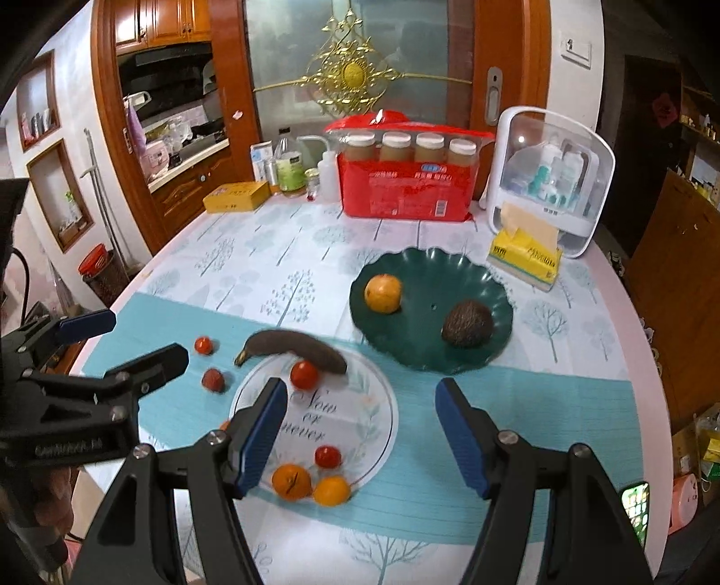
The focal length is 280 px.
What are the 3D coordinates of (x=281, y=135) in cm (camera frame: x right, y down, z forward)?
(-20.4, -44.5, 58.0)

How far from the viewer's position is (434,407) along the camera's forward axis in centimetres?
30.0

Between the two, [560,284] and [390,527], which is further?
[560,284]

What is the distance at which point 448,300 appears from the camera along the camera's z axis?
0.403 meters

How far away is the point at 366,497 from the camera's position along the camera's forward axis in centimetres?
23.5

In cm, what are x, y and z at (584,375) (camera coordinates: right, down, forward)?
(33.3, 9.8, 30.2)

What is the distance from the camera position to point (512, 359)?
13.20 inches

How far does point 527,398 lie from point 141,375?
1.254 ft

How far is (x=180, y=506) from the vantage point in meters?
0.208

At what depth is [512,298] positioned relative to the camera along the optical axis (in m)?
0.412

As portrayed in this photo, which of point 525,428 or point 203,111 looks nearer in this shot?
point 525,428

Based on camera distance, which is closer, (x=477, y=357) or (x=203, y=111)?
(x=477, y=357)

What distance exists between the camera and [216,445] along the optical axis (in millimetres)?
67

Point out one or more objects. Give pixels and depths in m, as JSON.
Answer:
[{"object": "dark green scalloped plate", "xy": [419, 356], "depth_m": 0.338}, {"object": "dark avocado", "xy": [467, 324], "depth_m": 0.316}, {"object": "blackened banana", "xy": [293, 349], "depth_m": 0.336}]

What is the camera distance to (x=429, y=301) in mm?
404

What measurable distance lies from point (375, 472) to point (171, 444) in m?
0.260

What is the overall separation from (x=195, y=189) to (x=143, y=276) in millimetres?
1193

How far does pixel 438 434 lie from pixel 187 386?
33.7 cm
